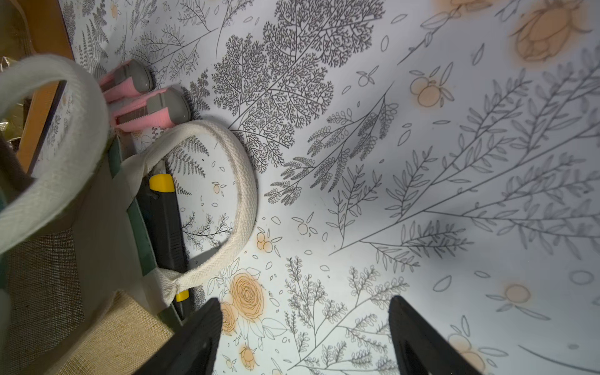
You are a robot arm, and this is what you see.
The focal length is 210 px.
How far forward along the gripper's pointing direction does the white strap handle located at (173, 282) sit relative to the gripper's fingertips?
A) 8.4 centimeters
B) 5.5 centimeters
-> A
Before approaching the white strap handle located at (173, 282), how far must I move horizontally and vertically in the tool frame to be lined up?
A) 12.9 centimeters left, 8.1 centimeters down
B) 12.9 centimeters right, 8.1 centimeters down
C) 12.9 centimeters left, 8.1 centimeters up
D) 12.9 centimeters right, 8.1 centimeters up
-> A
